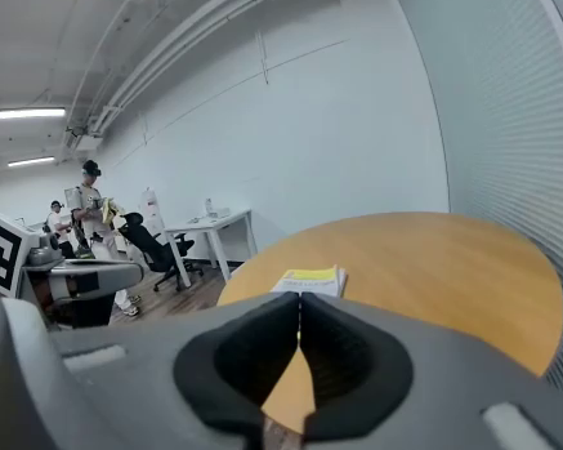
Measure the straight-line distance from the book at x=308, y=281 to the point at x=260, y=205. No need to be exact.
1.7 m

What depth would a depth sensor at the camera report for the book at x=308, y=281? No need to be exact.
0.5 m

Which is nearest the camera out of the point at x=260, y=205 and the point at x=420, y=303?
the point at x=420, y=303

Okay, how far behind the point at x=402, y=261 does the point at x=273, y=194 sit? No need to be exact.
1.5 m

